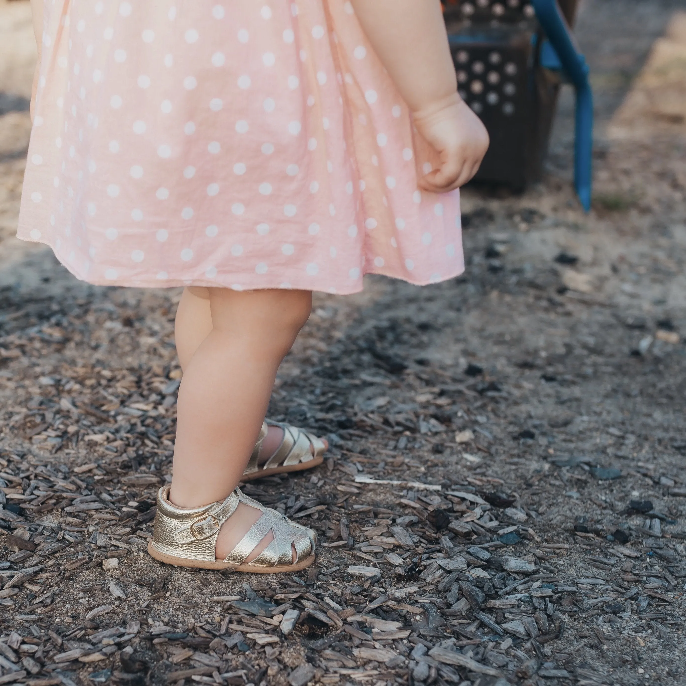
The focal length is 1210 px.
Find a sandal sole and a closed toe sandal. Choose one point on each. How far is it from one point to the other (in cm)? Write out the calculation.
Sandal sole: pixel (226, 564), depth ≈ 97.4 cm
Closed toe sandal: pixel (206, 525), depth ≈ 96.1 cm
Gap in the image plane ≈ 3.6 cm
Depth gap = 97.4 - 96.1 = 1.3 cm
Distance = √(gap in the image plane² + depth gap²) = √(3.6² + 1.3²) = 3.8 cm
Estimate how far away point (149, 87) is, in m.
0.845
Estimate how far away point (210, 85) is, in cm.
84.3
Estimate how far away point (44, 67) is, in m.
0.928
